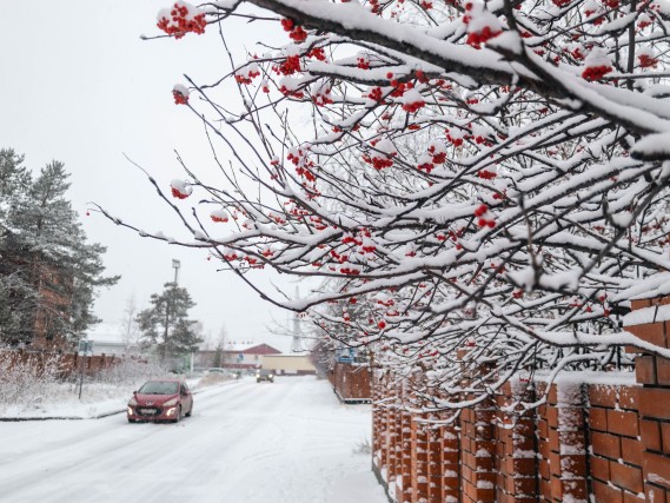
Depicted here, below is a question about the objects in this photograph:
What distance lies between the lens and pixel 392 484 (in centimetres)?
708

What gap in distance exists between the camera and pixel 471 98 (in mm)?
3095

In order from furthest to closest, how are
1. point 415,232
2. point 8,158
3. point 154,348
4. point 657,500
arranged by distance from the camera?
point 154,348, point 8,158, point 415,232, point 657,500

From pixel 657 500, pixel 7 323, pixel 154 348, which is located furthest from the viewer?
pixel 154 348

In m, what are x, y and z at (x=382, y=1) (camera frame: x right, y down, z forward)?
(0.34, -1.82, 3.73)

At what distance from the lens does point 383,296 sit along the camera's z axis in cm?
447

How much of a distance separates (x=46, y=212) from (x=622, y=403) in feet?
111

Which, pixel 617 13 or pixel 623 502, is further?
pixel 617 13

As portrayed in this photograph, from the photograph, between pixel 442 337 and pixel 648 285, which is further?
pixel 442 337

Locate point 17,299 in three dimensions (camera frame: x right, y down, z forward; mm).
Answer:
(-17231, 2617, 27934)

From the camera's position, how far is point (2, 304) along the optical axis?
73.5ft

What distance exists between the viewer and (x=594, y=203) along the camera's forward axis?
2.74 meters

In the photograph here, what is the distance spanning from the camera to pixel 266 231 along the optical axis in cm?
237

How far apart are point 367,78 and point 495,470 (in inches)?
110

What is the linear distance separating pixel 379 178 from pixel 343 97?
1.52 m

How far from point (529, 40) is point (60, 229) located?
34.3 m

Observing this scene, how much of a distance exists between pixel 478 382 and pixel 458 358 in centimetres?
75

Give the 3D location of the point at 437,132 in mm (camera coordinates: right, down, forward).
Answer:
(1733, -2010, 8631)

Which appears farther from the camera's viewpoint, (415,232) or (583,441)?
(415,232)

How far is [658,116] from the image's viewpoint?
1.25 m

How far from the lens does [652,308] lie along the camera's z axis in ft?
6.11

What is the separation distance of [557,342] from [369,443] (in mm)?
11035

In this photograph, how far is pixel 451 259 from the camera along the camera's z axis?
188cm
